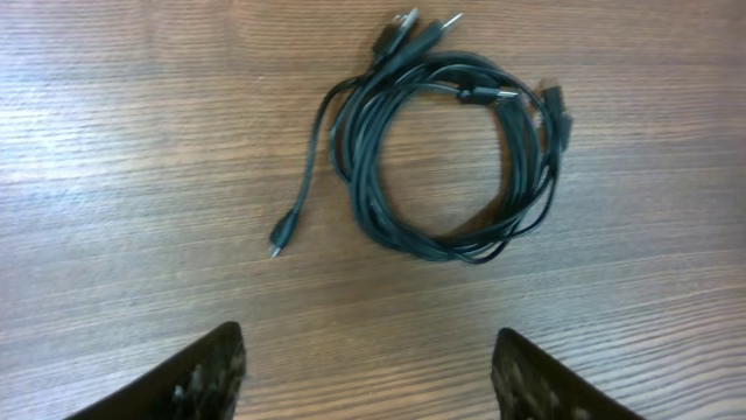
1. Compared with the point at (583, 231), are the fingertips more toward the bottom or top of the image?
Bottom
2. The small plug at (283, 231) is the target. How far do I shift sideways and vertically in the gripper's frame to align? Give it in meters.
Left: 0.048 m and down: 0.028 m
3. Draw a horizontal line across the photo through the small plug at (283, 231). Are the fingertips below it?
Yes
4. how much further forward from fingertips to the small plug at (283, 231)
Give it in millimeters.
108 mm
